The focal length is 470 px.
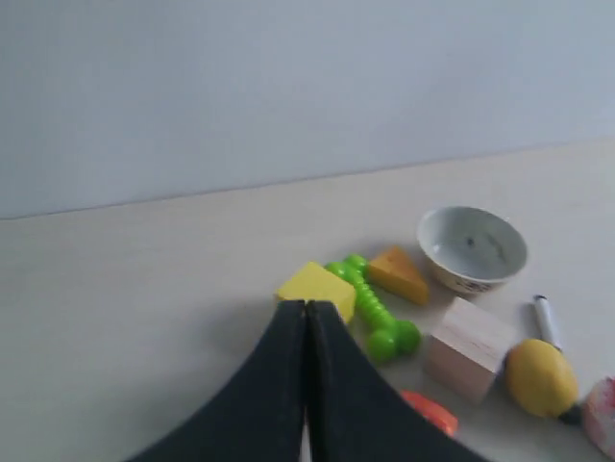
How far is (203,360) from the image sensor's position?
481mm

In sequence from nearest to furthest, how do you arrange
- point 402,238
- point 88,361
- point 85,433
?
point 85,433 → point 88,361 → point 402,238

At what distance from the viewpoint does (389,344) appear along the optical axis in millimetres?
472

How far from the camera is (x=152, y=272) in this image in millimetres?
568

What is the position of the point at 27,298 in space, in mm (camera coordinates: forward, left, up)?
(535, 311, -100)

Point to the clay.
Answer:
(430, 411)

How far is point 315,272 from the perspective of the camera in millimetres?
497

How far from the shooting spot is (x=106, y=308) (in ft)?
1.73

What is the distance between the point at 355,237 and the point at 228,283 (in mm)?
176

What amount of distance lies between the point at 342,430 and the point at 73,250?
1.978 ft

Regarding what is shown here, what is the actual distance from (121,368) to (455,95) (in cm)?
54.7

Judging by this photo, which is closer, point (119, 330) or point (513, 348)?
point (513, 348)

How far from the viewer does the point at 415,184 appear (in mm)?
712

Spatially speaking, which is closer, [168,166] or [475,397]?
[475,397]

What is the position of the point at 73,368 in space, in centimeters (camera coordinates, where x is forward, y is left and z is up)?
(47.2, 22.9, -15.6)

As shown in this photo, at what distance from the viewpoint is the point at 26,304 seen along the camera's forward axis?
529mm

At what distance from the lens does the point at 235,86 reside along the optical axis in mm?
578

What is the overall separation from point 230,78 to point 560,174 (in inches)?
20.55
